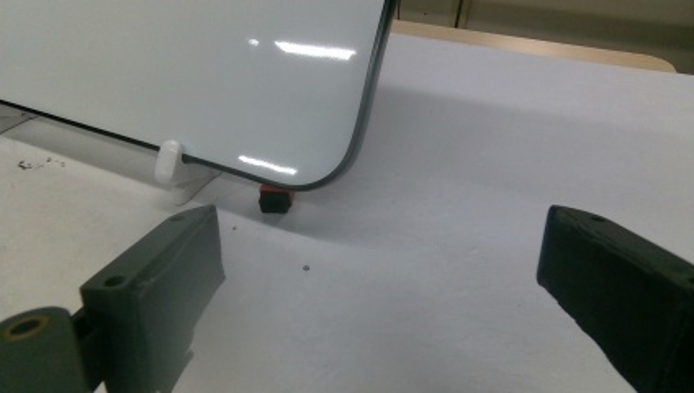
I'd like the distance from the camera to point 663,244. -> 0.185m
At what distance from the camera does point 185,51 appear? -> 0.185m
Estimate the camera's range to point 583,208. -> 0.202m
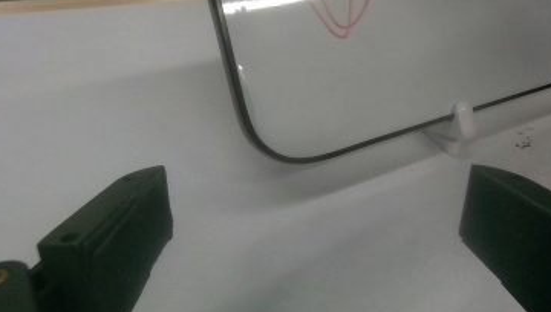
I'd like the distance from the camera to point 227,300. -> 0.144m
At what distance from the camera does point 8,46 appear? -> 0.271m
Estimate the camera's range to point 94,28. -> 0.301m
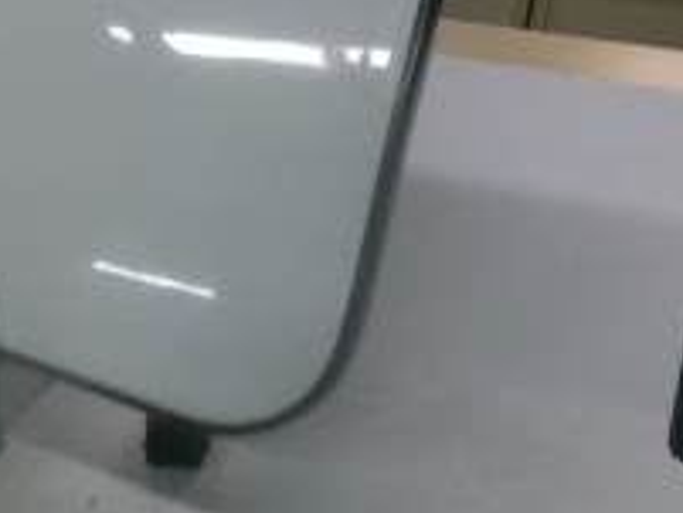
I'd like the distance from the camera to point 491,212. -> 0.286m
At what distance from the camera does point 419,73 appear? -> 0.165m
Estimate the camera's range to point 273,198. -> 0.168m
